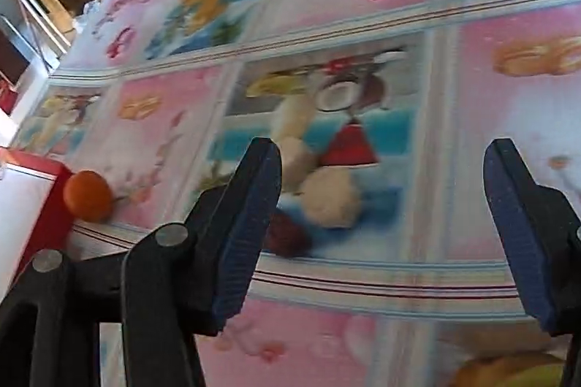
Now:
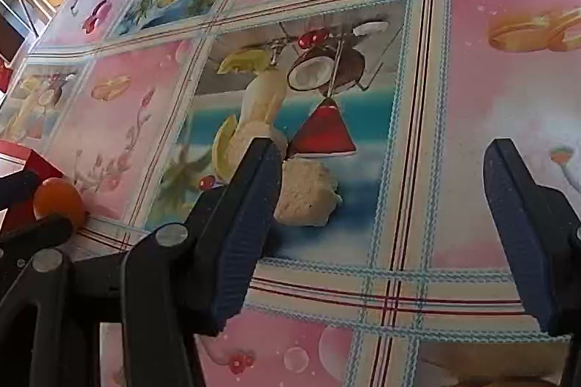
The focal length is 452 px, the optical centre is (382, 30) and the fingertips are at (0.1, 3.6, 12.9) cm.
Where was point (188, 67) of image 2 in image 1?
[217, 90]
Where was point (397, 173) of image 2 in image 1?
[417, 180]
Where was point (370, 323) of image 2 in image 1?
[393, 311]
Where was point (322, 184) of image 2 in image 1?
[350, 192]
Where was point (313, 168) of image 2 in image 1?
[341, 178]
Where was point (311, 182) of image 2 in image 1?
[340, 190]
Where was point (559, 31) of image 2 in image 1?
[557, 58]
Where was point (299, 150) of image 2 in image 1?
[327, 162]
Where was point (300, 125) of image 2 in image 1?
[327, 141]
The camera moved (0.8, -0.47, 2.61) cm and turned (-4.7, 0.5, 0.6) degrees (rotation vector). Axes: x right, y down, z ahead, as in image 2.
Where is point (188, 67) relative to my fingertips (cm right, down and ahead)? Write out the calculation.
In image 1: (217, 90)
Lens distortion: too large to triangulate
Depth ~ 25.6 cm
Right of the camera ~ -11.8 cm
Down from the camera ~ 2.3 cm
Offset = (right, down, depth) - fingertips = (-11.8, 2.3, 25.6) - (0.1, 3.6, 12.9) = (-11.9, -1.3, 12.7) cm
Is that point where the fingertips would close? no
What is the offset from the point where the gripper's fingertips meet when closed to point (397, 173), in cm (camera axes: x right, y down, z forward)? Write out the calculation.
In image 1: (417, 180)
Lens distortion: too large to triangulate
Depth ~ 15.9 cm
Right of the camera ~ 0.6 cm
Down from the camera ~ 5.2 cm
Offset = (right, down, depth) - fingertips = (0.6, 5.2, 15.9) - (0.1, 3.6, 12.9) = (0.5, 1.6, 3.0) cm
Is that point where the fingertips would close? no
